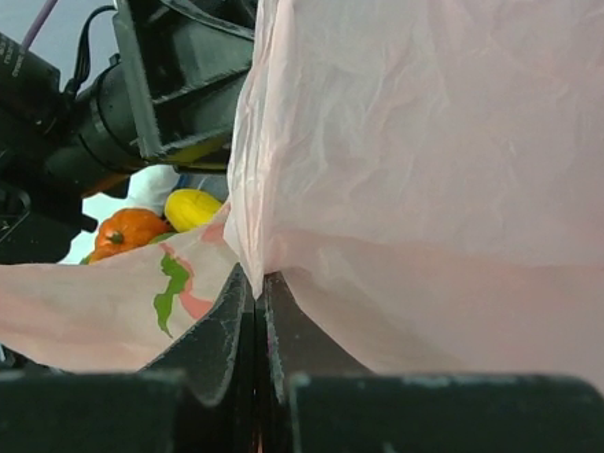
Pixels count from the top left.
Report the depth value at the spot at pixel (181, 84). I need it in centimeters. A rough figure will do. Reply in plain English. The photo places the spot at pixel (181, 84) at a depth of 22 cm.
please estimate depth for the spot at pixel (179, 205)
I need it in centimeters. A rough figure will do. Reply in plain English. The spot at pixel (179, 205) has a depth from the camera of 51 cm.
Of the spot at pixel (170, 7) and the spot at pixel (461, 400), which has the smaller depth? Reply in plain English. Between the spot at pixel (170, 7) and the spot at pixel (461, 400), the one closer to the camera is the spot at pixel (461, 400).
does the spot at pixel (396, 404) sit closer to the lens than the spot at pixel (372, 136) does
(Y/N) Y
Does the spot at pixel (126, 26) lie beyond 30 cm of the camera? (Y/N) N
